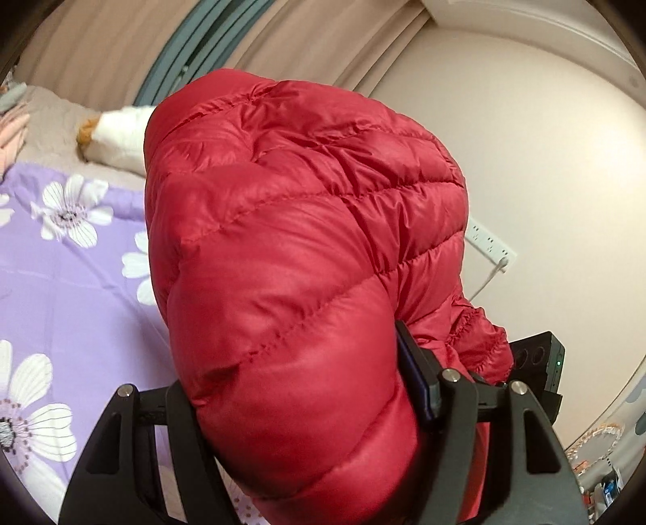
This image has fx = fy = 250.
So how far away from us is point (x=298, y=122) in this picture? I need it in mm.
approx. 93 millimetres

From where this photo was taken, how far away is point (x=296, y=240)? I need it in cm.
approx. 6.6 centimetres

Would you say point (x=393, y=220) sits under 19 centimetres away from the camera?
yes

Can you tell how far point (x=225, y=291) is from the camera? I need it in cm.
approx. 5.8 centimetres

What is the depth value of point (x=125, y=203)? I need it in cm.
approx. 44.4 centimetres

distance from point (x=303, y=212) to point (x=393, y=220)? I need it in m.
approx. 0.036 metres

